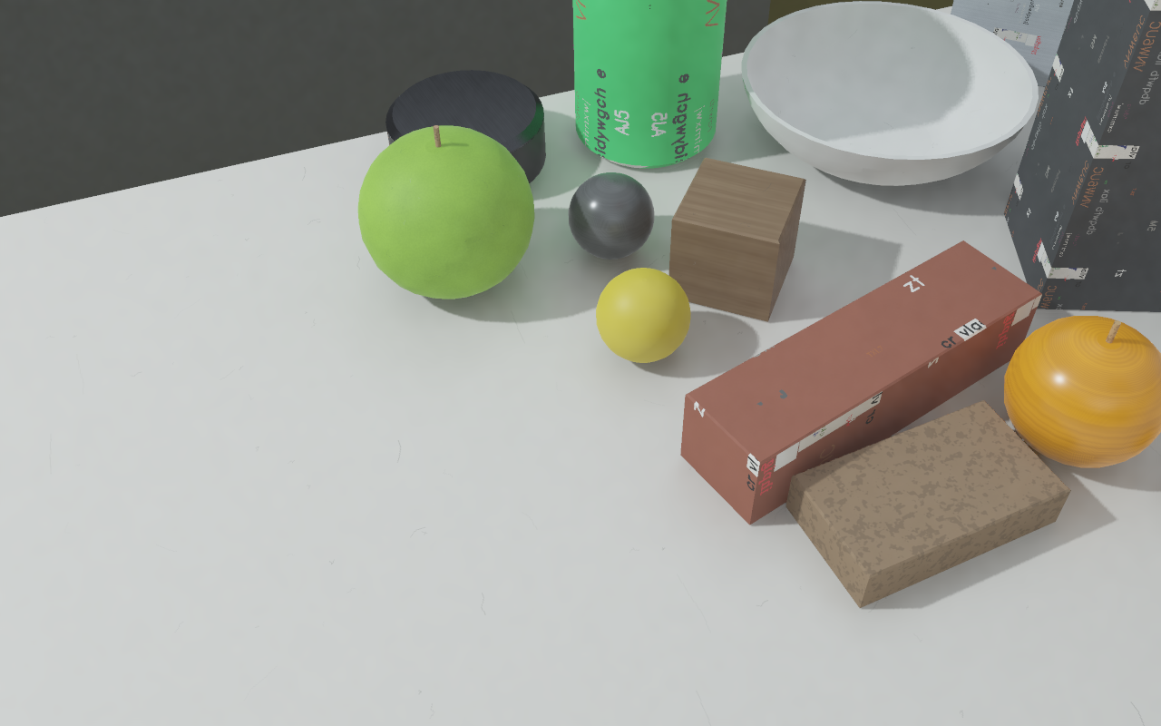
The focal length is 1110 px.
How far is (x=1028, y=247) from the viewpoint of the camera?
1.784 feet

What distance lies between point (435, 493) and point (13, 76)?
2.158ft

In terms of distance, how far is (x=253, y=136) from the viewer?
1.014 metres

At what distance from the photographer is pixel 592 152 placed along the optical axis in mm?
626

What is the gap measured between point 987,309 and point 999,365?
4.0 centimetres

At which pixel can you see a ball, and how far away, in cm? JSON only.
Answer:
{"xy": [611, 215], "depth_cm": 53.1}

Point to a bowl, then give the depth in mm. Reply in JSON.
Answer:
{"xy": [887, 91], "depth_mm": 653}

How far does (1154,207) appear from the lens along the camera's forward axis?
485mm

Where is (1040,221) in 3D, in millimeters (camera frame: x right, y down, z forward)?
(218, -67, 528)

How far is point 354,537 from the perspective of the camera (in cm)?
44.7

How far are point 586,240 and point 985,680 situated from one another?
26.5 cm

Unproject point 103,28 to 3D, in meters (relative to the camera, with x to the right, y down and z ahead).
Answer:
(-0.386, -0.270, 0.900)

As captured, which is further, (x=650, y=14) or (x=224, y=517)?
(x=650, y=14)

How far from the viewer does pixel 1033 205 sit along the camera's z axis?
53.8cm

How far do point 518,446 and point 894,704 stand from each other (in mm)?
183

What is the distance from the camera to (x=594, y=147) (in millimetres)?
613

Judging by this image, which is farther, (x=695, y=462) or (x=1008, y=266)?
(x=1008, y=266)

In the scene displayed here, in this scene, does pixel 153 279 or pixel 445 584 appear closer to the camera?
pixel 445 584

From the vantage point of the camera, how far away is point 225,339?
1.727 ft
